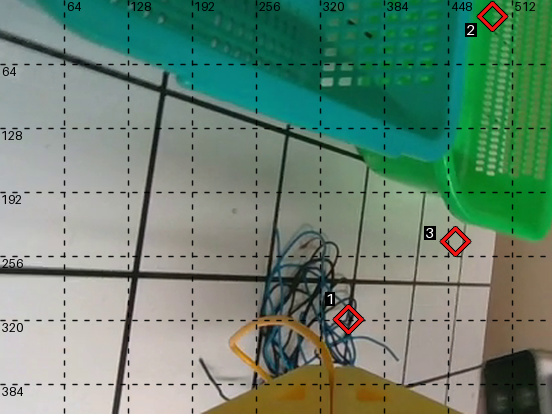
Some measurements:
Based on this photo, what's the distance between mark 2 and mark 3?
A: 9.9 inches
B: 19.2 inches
A
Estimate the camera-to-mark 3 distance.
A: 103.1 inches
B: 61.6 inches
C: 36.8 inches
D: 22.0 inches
D
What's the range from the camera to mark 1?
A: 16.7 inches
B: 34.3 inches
A
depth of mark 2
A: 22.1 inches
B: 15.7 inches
A
